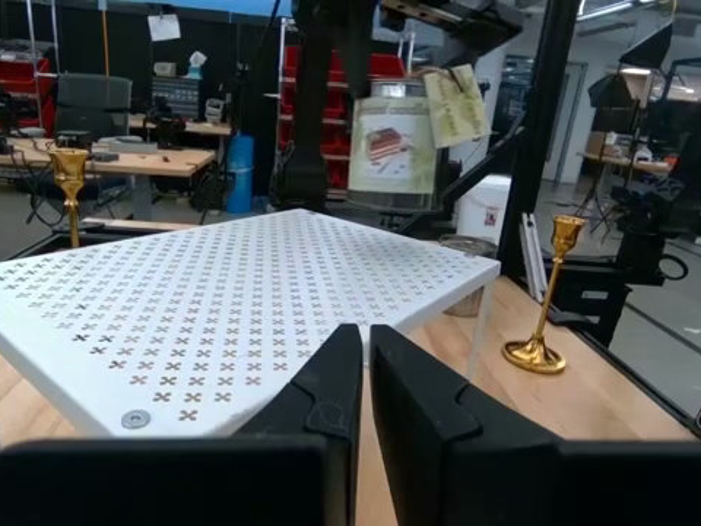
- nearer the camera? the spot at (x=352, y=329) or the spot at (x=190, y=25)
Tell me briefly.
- The nearer one is the spot at (x=352, y=329).
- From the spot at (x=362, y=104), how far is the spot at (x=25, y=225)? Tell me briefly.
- It's about 3.51 m.
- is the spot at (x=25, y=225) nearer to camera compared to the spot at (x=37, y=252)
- no
